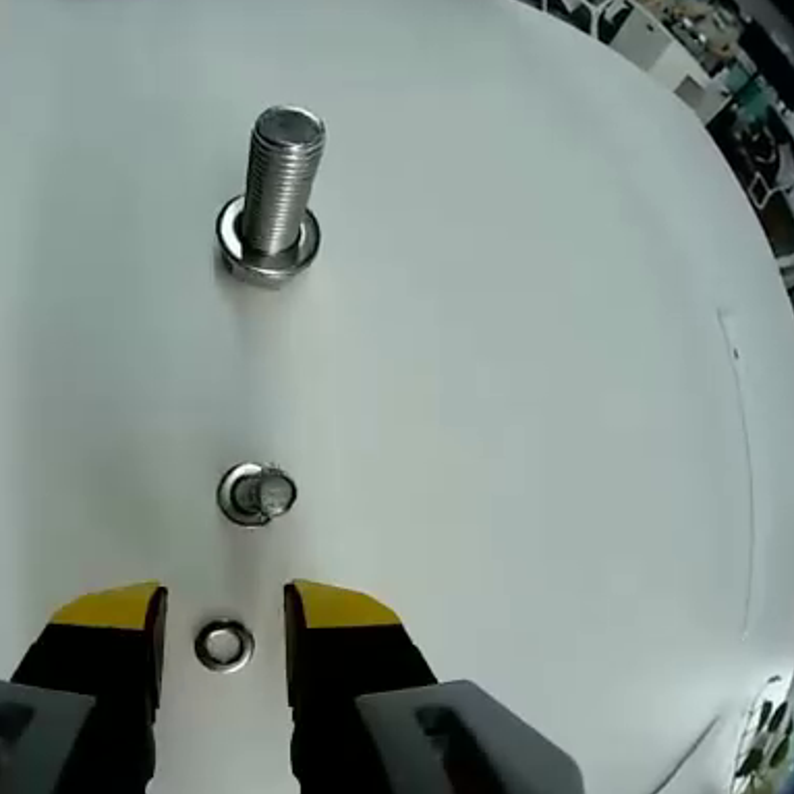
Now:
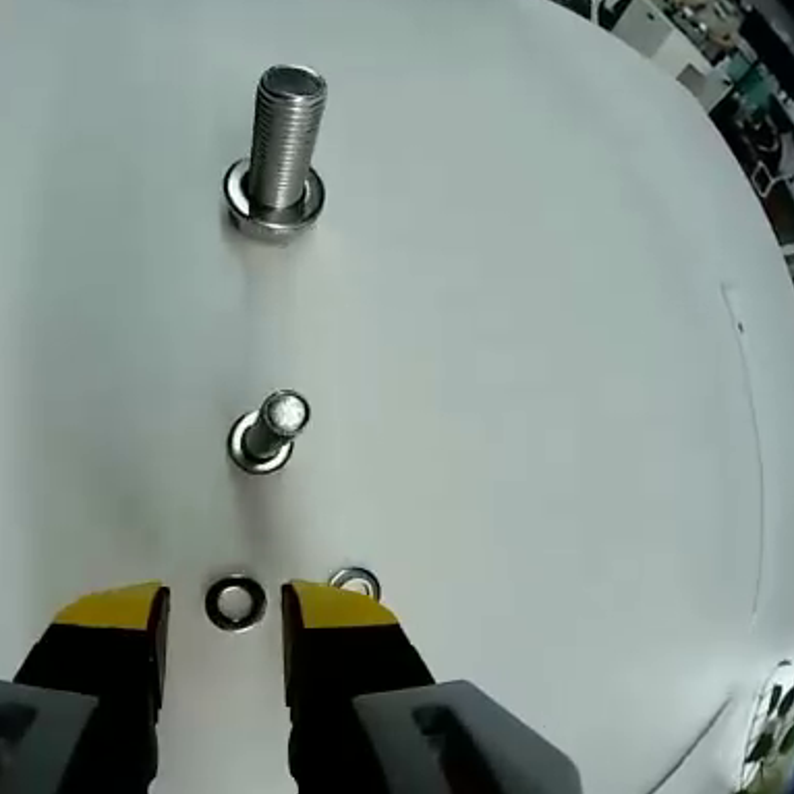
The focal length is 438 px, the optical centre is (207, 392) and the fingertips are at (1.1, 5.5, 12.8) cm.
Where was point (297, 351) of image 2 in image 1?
[292, 394]
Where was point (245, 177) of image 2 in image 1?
[238, 218]
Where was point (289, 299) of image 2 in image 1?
[283, 342]
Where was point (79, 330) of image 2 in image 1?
[71, 364]
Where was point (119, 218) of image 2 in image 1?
[111, 253]
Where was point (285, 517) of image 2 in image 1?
[276, 554]
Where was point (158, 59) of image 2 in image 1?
[156, 82]
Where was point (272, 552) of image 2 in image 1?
[260, 596]
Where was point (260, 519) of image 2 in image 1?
[248, 565]
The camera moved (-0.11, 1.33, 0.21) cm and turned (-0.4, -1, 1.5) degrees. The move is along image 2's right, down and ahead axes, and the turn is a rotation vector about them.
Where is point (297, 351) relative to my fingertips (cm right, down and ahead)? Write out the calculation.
Same point in image 1: (292, 394)
Lens distortion: small
Without the rotation = (292, 394) rotated by (0.4, 1, -1.5) degrees = (300, 389)
Shift in y = 389 − 351 = 38 px
Pixels from centre = 389 − 392 = -3 px
Depth = (focal length × move down − pixels from centre × move ahead) ÷ shift = (438 × 1.33 − (-3) × 0.21) ÷ 38 = (582.54 − (-0.63)) ÷ 38 = 583.17 ÷ 38 = 15.3 cm
Right of the camera = (x − centre x) × depth ÷ focal length = (297 − 207) × 15.3 ÷ 438 = 3.1 cm
Down from the camera = (y − centre y) × depth ÷ focal length = (351 − 392) × 15.3 ÷ 438 = -1.4 cm
From the fingertips = (right, down, depth) − fingertips = (3.1, -1.4, 15.3) − (1.1, 5.5, 12.8) = (2.0, -6.9, 2.5) cm
Would the fingertips close on that exact spot? no
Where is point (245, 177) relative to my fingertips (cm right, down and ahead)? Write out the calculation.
Same point in image 1: (238, 218)
Lens distortion: too large to triangulate
Depth by eye ≈ 14.6 cm
Right of the camera ≈ 1.4 cm
Down from the camera ≈ -7.9 cm
From the fingertips = (right, down, depth) − fingertips = (1.4, -7.9, 14.6) − (1.1, 5.5, 12.8) = (0.3, -13.4, 1.8) cm
Would the fingertips close on that exact spot? no
